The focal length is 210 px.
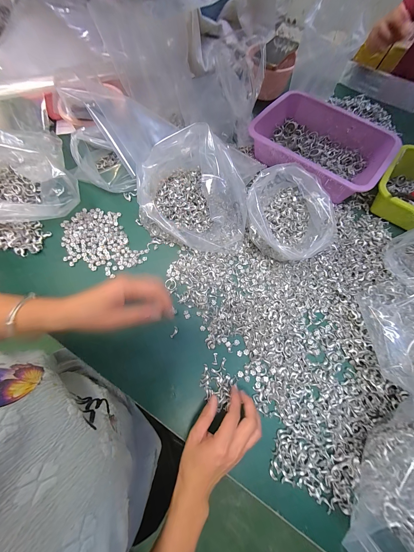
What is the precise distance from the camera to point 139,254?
427mm

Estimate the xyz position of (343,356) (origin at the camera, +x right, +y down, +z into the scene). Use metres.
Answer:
(0.236, 0.140, 0.358)

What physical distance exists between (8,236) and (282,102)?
69.9cm

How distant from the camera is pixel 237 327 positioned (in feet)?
1.224

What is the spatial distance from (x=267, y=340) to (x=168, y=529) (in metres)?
0.266

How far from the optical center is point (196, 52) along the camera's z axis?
1.814ft

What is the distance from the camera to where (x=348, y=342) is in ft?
1.208

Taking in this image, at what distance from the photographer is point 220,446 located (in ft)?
0.826

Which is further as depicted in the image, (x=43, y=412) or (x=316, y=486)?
(x=316, y=486)

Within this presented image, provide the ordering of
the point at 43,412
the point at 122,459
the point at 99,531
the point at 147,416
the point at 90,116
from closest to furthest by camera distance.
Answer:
1. the point at 99,531
2. the point at 43,412
3. the point at 122,459
4. the point at 147,416
5. the point at 90,116

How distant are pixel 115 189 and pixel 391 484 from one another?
2.228ft

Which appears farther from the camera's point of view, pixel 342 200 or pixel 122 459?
pixel 342 200

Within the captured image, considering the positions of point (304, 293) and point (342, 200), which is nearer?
point (304, 293)

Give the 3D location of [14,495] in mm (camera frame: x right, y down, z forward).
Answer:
(-128, 147, 138)

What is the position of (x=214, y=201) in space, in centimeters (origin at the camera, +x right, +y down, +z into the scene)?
(1.6, -15.3, 42.5)

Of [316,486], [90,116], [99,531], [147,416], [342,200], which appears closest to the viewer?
[99,531]

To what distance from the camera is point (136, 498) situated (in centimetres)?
29.7

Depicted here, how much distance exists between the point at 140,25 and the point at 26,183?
0.523 m

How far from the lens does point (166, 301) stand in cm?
26.2

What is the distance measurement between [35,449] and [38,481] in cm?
2.1

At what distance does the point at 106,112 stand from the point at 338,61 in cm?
52.2

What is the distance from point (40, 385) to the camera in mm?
190

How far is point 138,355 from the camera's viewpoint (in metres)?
0.351
